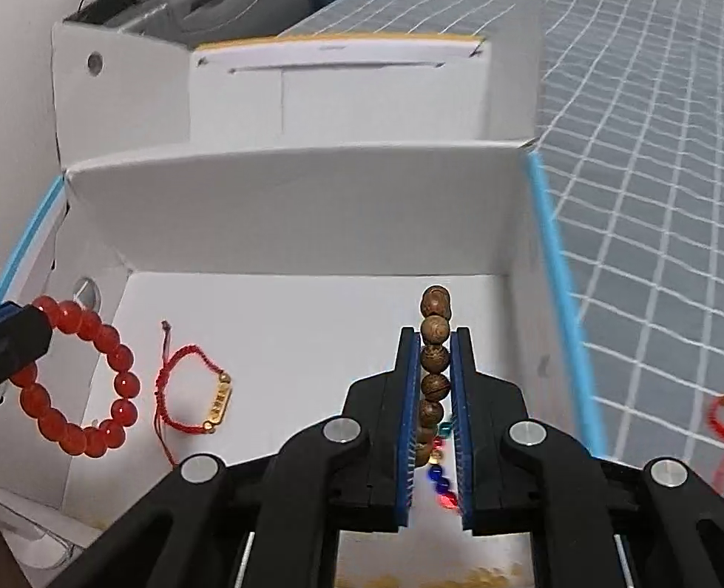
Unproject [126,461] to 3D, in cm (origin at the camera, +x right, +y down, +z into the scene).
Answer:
(-16.9, 12.1, 27.7)

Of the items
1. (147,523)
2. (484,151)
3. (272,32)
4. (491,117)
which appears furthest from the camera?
(272,32)

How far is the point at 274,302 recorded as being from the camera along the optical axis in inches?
13.29

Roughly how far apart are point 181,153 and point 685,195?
1.429 feet

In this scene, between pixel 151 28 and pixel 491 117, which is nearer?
pixel 491 117

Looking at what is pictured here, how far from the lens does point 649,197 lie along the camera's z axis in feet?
1.168

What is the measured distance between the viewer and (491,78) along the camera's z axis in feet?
1.365

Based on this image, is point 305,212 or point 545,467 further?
point 305,212

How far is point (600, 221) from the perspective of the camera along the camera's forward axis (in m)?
0.346

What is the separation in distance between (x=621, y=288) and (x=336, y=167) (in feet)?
0.732

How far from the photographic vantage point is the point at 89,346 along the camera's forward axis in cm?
31.7

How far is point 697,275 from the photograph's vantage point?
0.967 ft

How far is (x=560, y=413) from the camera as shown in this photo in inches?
6.90

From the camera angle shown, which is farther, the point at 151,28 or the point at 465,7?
the point at 465,7

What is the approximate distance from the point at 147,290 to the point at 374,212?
0.213 meters

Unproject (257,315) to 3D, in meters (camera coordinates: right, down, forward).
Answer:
(-0.078, 0.017, 0.334)

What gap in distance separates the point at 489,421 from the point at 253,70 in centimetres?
47.2

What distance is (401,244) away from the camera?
1.012ft

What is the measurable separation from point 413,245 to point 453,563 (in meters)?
0.206

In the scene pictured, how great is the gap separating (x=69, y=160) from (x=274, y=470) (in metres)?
0.323

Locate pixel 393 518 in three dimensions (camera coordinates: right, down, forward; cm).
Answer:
(0.4, 3.8, 7.0)

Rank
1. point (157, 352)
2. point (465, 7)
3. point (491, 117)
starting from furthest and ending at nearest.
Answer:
1. point (465, 7)
2. point (491, 117)
3. point (157, 352)

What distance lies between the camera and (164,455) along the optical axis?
0.911ft
